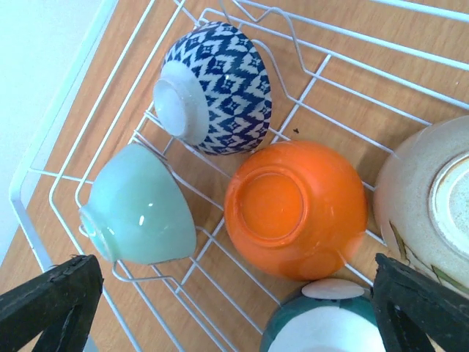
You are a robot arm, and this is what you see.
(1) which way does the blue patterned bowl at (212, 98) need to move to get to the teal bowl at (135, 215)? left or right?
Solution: Left
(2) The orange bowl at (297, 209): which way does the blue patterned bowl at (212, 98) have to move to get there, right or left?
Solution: Right
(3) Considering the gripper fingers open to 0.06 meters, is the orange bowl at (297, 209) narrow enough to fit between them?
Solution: No
